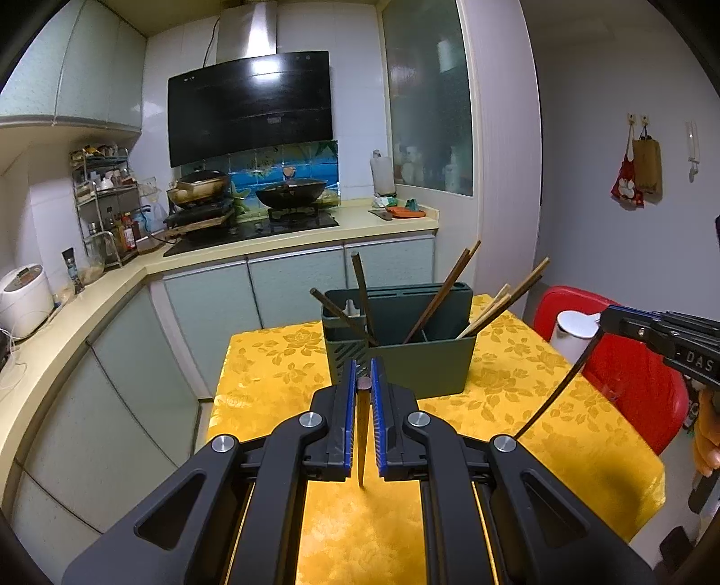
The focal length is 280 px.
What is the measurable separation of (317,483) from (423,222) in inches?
38.62

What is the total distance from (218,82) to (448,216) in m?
1.271

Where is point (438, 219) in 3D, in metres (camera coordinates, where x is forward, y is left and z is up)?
(1.055, -0.320, 0.318)

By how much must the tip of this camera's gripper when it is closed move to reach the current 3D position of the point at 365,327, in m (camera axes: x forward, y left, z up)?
(0.210, -0.007, 0.000)

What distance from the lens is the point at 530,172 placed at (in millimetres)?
775

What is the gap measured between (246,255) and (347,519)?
90.3 centimetres

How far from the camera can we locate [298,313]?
1.093 m

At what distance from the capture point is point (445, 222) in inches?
39.77

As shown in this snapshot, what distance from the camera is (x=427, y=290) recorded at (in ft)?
1.243

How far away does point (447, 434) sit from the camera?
0.068 meters

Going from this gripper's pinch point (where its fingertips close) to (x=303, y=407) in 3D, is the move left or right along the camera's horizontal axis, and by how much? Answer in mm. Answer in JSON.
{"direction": "left", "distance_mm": 88}

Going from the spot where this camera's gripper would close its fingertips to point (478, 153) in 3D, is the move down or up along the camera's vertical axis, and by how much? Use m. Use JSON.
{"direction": "up", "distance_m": 0.486}

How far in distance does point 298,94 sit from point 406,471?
4.833 ft

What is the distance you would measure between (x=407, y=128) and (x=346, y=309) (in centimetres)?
116.4

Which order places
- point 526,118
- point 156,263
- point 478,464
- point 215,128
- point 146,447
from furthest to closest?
point 215,128 > point 156,263 > point 526,118 > point 146,447 > point 478,464

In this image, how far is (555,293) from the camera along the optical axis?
732 mm

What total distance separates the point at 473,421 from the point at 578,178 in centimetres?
211.6

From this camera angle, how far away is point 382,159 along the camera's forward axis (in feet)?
4.367

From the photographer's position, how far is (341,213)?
1303mm

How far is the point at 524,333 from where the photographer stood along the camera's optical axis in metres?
0.531

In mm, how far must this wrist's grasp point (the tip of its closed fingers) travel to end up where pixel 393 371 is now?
258

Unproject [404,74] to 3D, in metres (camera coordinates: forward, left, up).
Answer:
(1.019, -0.220, 1.101)

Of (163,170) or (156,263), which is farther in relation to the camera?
(163,170)

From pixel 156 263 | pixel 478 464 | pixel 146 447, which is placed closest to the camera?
pixel 478 464

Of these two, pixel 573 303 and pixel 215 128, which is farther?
pixel 215 128

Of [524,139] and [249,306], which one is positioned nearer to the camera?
[524,139]

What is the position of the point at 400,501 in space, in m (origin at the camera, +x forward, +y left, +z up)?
(0.259, -0.048, -0.237)
